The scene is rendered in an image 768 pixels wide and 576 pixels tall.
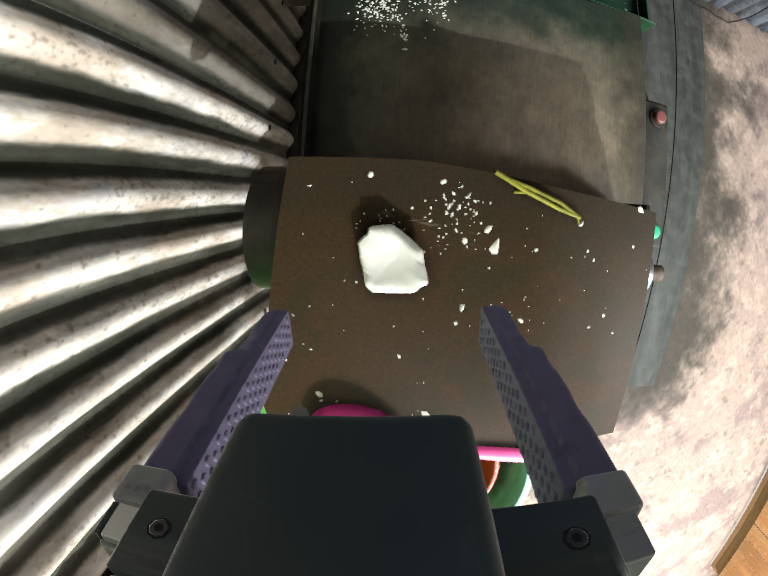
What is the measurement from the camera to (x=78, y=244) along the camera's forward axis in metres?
0.351

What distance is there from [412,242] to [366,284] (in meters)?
0.049

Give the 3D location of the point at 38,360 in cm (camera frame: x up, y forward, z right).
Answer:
(-7.1, 28.0, -33.7)

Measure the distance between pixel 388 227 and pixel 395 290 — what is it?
0.161 feet

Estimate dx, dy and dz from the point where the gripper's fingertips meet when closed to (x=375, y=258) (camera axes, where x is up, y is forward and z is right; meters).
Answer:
(0.039, 0.140, -0.007)

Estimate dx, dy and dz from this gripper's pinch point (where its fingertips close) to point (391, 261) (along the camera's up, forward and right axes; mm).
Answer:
(37, 140, 6)

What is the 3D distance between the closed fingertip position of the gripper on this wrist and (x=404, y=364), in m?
0.178

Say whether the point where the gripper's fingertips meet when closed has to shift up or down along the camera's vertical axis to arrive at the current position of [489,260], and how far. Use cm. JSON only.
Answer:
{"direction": "up", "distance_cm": 3.9}

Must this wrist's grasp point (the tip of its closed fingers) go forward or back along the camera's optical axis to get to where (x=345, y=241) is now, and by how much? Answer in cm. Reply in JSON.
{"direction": "forward", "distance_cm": 15.0}

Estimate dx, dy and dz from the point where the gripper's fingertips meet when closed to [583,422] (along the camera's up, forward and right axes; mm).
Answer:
(-18, -80, 50)

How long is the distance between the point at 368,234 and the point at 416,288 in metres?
0.056

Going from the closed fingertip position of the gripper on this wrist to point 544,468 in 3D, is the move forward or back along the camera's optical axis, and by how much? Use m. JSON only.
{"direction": "back", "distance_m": 0.086}

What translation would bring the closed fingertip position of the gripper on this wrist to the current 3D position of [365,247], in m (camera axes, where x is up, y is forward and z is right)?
(0.047, 0.138, -0.015)

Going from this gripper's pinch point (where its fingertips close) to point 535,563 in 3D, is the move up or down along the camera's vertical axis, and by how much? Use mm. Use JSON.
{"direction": "down", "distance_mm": 24}

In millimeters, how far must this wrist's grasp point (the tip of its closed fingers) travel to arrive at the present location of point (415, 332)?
167

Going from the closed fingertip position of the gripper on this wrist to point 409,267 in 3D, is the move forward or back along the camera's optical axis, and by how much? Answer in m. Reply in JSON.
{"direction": "forward", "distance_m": 0.136}

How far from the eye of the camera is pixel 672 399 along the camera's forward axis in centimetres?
121.9

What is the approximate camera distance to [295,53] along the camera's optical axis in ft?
3.269

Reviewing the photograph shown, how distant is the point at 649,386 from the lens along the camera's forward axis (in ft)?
3.976

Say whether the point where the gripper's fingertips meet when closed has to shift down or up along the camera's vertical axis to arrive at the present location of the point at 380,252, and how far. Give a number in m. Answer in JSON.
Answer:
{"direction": "up", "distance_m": 0.044}
